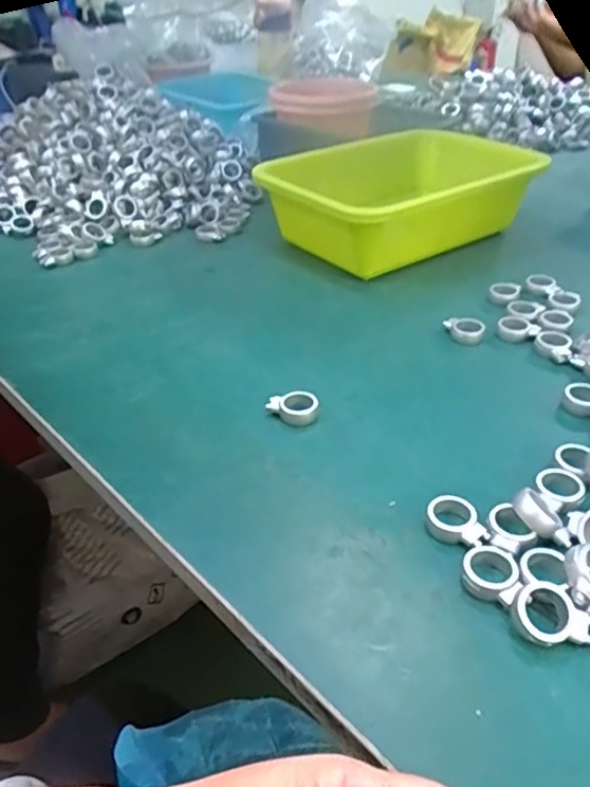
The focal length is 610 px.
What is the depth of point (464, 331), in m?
0.48
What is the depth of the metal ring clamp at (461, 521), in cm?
32.0
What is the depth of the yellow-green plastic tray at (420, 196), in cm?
65.0
